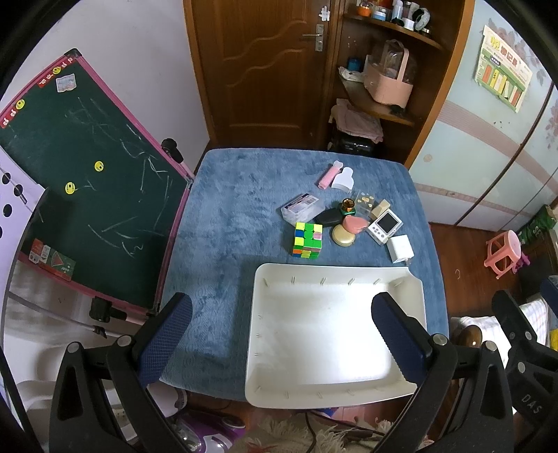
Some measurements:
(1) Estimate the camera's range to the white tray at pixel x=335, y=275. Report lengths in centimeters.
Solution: ~37.4 cm
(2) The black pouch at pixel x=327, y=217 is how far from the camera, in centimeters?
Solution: ~47.0 cm
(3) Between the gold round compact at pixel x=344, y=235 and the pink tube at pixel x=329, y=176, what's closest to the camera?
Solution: the gold round compact
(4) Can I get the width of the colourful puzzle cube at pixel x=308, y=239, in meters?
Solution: ~0.055 m
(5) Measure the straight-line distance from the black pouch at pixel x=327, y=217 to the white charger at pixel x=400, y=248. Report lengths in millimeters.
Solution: ~183 mm
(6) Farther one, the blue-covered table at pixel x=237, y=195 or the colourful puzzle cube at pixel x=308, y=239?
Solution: the blue-covered table
